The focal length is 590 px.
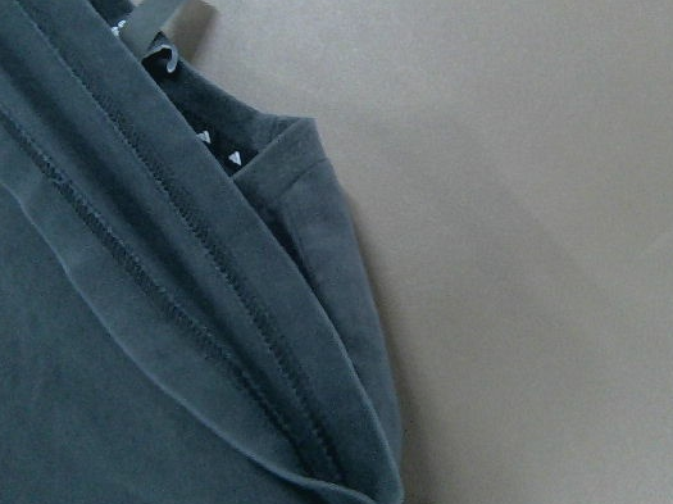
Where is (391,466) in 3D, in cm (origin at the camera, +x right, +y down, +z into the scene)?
(1.6, 6.3, 17.7)

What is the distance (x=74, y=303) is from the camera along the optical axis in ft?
0.702

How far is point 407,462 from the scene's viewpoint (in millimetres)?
219

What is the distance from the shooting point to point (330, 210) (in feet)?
0.667

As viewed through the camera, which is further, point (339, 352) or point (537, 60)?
point (537, 60)

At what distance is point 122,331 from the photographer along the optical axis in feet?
0.656

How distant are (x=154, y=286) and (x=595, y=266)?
0.154 meters

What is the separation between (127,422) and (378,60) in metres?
0.160

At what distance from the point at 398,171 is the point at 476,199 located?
0.100ft

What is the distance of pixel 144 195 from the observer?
0.653 feet

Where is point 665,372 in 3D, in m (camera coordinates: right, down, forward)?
(0.114, 0.042, 0.209)

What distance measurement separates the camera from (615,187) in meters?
0.213

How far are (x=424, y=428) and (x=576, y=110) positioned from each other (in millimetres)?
127

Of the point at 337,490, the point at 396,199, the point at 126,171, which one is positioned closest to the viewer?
the point at 337,490

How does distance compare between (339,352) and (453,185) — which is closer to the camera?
(339,352)

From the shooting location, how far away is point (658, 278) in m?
0.210

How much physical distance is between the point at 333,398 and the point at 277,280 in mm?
41

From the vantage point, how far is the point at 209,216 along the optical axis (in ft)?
0.644

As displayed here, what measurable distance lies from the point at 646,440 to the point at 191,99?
0.203 meters

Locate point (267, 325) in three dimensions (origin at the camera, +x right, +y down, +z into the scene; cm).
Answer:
(-2.2, 2.3, 19.0)

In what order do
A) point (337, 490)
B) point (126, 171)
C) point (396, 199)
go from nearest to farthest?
1. point (337, 490)
2. point (126, 171)
3. point (396, 199)

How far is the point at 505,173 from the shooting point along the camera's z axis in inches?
8.56
